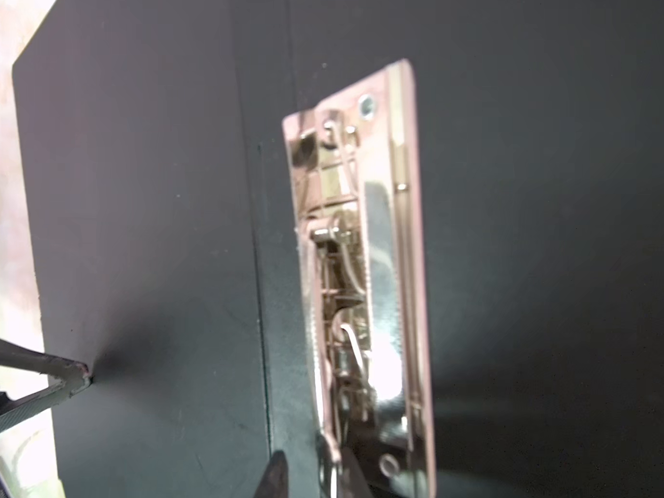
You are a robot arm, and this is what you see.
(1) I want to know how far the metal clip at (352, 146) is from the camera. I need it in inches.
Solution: 3.3 inches.
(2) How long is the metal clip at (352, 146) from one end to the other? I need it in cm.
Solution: 10.0 centimetres.
